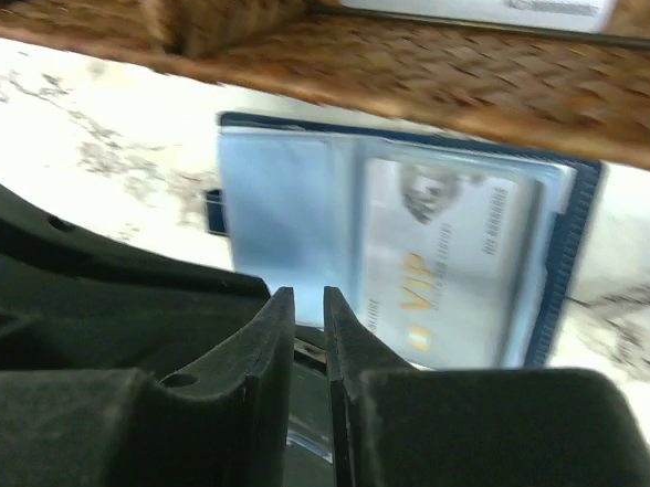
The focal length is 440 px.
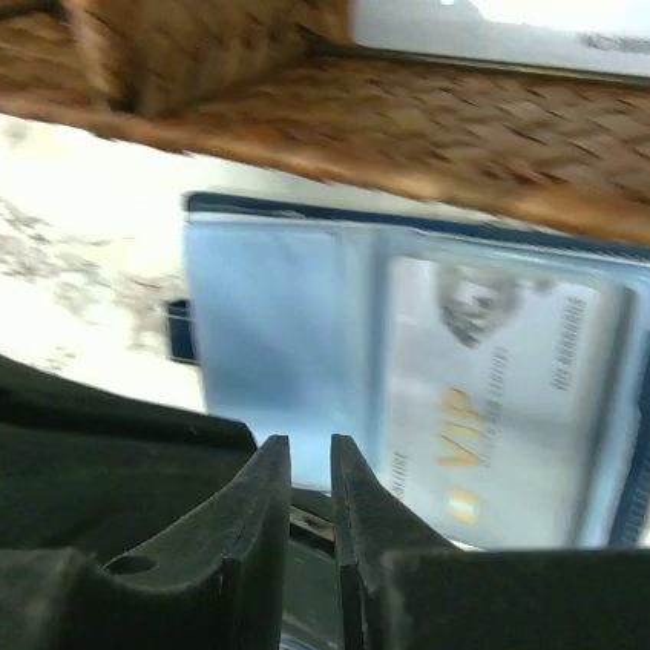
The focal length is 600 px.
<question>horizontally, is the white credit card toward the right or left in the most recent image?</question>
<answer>right</answer>
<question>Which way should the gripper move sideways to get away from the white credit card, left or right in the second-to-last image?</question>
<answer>left</answer>
